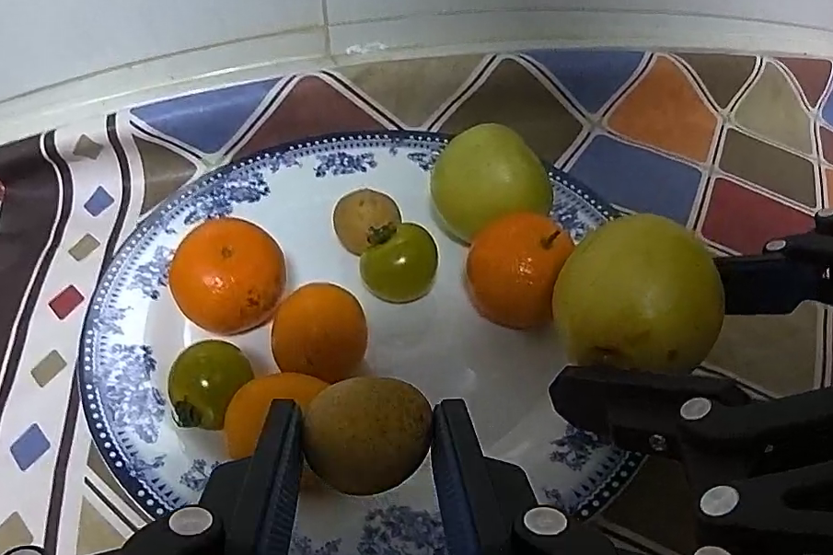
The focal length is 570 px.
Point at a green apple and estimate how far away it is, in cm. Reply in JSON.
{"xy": [488, 176], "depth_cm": 20.6}
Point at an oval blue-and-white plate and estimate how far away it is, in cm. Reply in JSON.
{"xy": [350, 546], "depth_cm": 13.5}
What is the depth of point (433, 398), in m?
0.178
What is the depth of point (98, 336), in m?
0.192
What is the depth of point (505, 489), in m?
0.086
